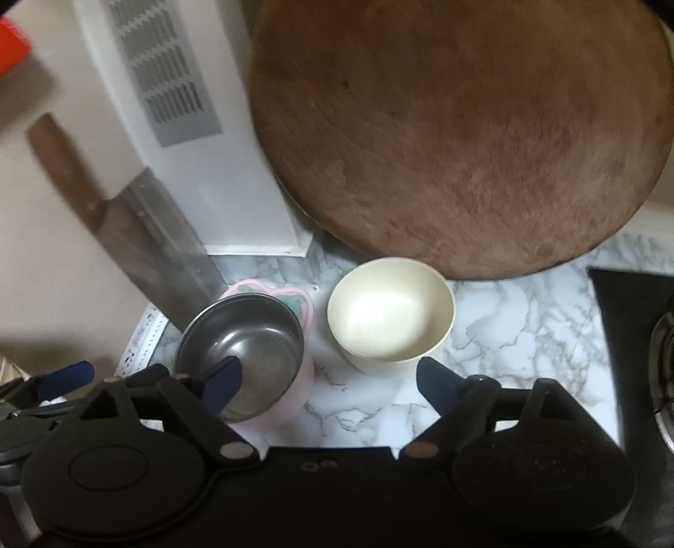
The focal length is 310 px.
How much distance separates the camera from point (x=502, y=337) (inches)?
11.2 inches
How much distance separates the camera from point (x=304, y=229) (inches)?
13.3 inches
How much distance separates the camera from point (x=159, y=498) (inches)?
1.5 inches
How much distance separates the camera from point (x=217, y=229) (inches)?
13.4 inches
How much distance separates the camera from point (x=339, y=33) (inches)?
5.9 inches
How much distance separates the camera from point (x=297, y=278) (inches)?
14.4 inches
